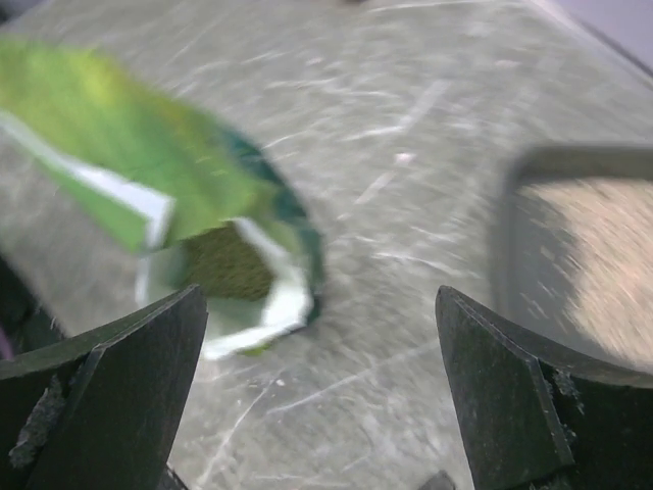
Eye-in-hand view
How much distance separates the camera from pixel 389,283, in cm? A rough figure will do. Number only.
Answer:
45
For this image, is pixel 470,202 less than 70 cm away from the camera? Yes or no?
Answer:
Yes
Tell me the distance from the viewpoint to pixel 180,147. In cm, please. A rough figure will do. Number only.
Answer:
23
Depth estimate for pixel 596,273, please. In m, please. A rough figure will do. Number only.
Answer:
0.45
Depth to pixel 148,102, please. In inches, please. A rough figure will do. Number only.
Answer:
9
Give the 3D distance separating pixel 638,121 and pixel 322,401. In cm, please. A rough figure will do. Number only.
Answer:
52
